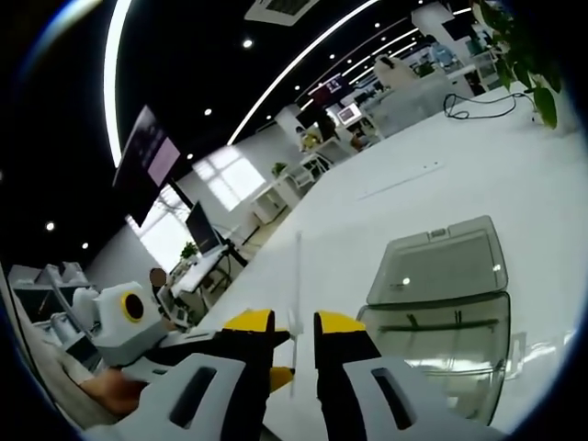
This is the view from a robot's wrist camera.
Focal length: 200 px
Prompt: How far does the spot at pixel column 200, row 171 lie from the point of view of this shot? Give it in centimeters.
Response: Looks like 470.8 centimeters.

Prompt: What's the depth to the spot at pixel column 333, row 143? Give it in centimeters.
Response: Estimated at 187.1 centimeters.

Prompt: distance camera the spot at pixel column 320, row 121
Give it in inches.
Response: I'd estimate 77.2 inches.

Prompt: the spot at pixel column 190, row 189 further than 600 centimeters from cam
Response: no

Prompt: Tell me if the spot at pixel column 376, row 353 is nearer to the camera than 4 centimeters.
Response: no

